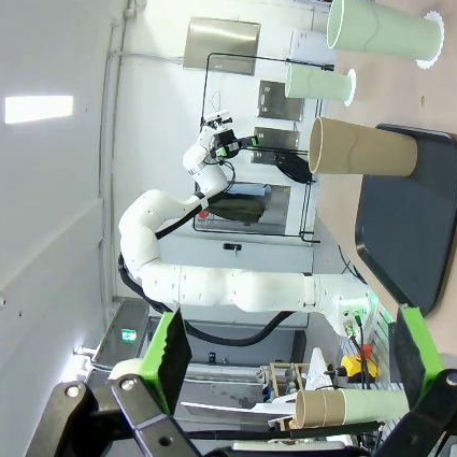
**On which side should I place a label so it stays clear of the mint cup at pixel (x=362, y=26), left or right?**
Left.

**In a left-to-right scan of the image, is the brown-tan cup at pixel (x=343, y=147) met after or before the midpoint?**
After.

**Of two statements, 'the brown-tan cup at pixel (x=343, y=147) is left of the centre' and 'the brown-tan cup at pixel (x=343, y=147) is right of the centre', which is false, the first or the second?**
The first.

